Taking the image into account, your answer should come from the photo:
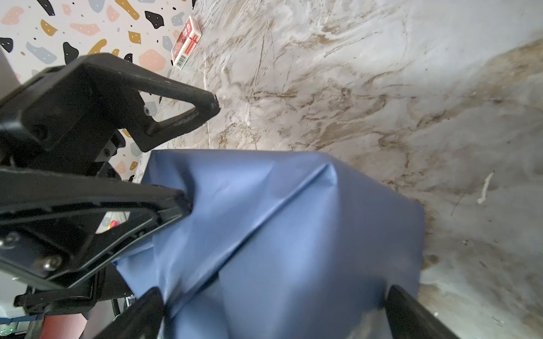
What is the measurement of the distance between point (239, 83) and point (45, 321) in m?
0.742

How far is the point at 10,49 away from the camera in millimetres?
447

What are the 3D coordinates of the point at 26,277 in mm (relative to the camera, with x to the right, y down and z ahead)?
(-108, 45, 102)

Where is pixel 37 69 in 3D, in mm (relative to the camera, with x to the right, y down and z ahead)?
(-487, -195, 477)

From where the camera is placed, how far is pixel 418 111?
0.537ft

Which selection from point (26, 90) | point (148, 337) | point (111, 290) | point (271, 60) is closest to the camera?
point (148, 337)

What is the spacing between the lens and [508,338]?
0.114 m

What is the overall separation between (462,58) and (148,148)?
0.235 metres

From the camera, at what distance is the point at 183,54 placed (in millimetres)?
486

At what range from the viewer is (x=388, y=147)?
0.173 meters

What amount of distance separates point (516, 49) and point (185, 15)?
26.31 inches

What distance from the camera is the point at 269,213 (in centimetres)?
6.7

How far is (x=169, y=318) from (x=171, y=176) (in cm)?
6.0

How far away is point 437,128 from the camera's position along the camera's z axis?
0.504 ft

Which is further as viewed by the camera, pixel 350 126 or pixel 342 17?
pixel 342 17

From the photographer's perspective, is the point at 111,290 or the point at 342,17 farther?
the point at 111,290

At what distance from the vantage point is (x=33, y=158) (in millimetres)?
116

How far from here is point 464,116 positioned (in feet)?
0.473

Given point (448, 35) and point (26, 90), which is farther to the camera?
point (448, 35)

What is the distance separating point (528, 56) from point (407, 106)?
0.212 feet

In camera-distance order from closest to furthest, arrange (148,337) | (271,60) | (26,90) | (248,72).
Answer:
1. (148,337)
2. (26,90)
3. (271,60)
4. (248,72)

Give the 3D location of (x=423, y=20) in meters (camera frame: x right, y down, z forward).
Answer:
(0.119, -0.110, 0.174)

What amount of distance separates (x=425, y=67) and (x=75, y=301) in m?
0.499
